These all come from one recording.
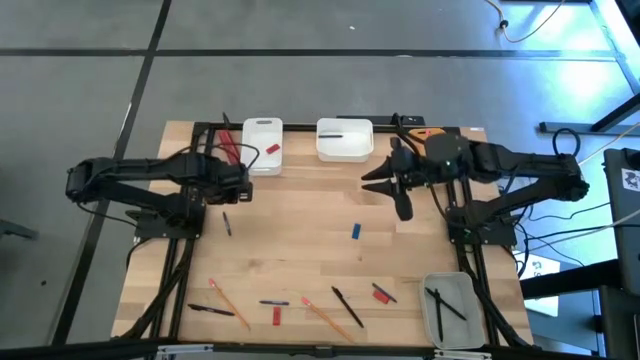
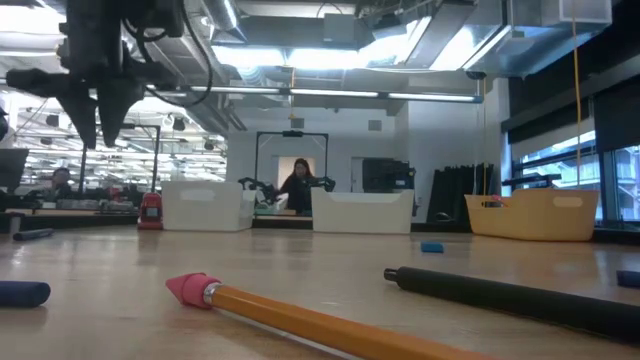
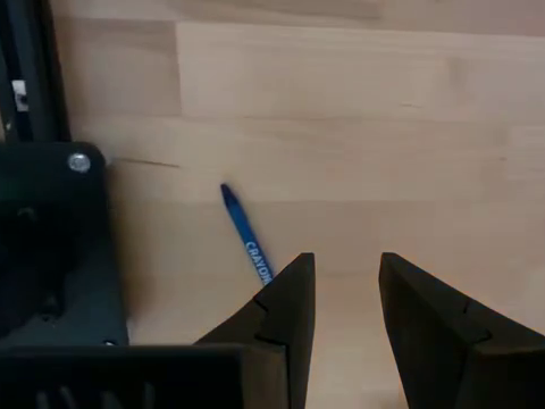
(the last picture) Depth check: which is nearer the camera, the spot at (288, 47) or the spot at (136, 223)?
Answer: spot at (288, 47)
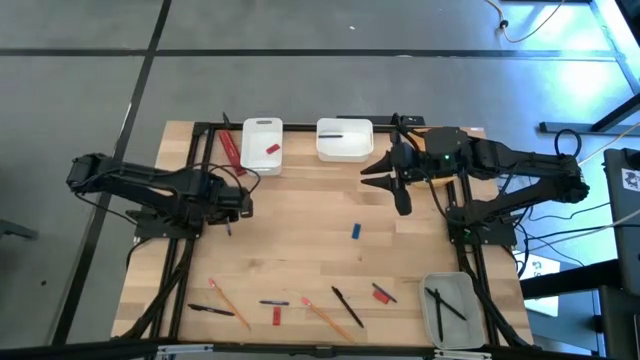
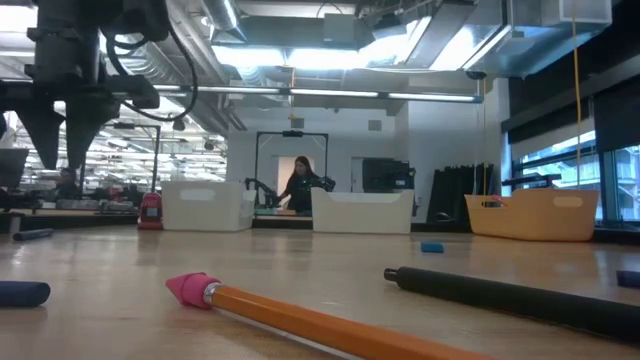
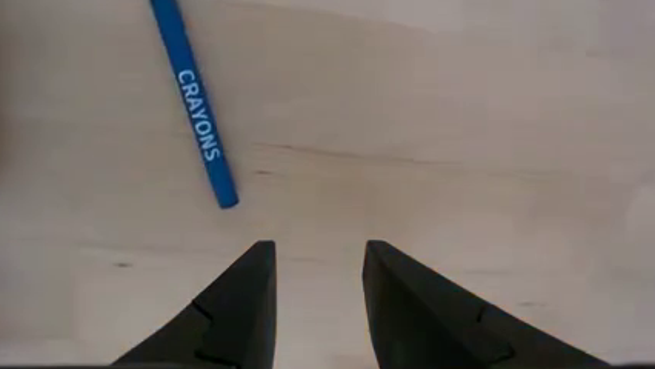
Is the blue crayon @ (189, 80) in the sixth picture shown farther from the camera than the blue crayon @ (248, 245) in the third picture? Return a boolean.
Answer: false
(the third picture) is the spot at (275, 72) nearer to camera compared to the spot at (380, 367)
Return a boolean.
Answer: true
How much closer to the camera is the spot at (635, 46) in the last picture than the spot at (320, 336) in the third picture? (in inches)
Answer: 2.3
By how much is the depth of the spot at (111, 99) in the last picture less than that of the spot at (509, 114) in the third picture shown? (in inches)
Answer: 1.5
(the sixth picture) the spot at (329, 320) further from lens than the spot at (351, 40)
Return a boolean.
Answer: true
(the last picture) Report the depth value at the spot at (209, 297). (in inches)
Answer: 3.0
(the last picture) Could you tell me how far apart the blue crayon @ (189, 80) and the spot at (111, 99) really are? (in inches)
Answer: 1.1
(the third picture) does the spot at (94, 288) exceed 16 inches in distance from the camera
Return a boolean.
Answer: false
